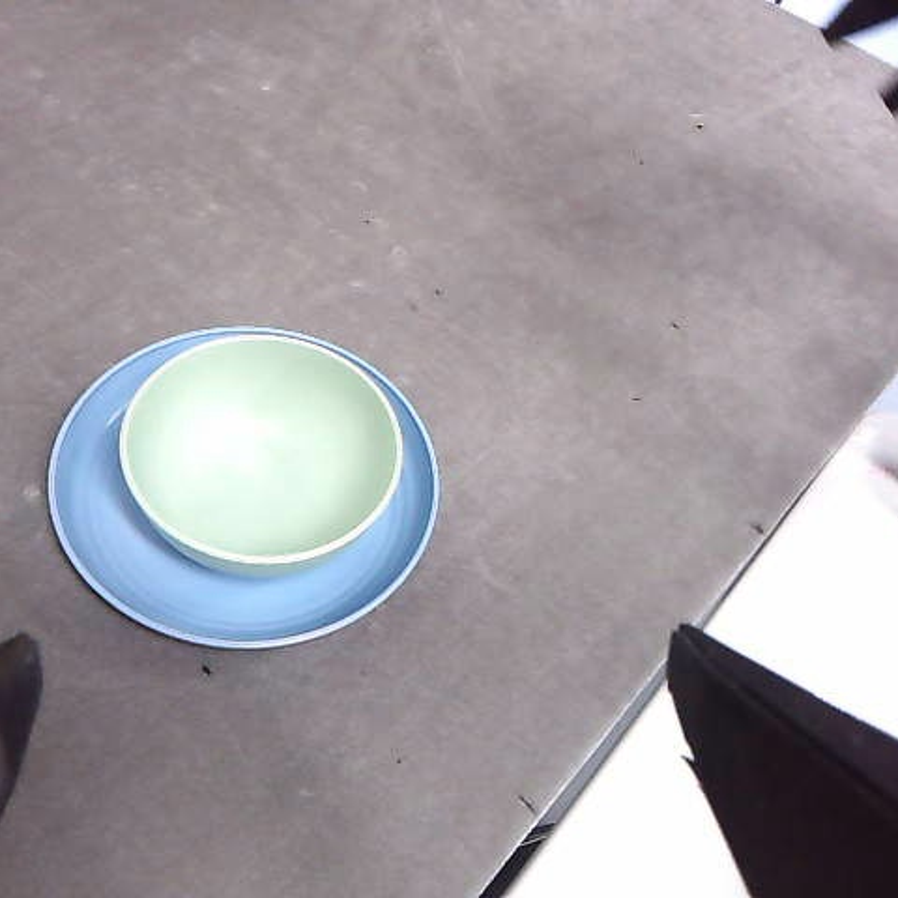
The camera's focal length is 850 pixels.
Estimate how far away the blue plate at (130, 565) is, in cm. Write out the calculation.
Physical span: about 20.1 cm
Edges: (49, 487), (438, 487)
Span in the image = 438 - 49 = 389 px
Depth = focal length * physical span / span in the image = 850 * 20.1 / 389 = 43.9 cm
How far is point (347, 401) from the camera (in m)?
0.47
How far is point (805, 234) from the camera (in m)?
0.66
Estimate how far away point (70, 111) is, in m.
0.64
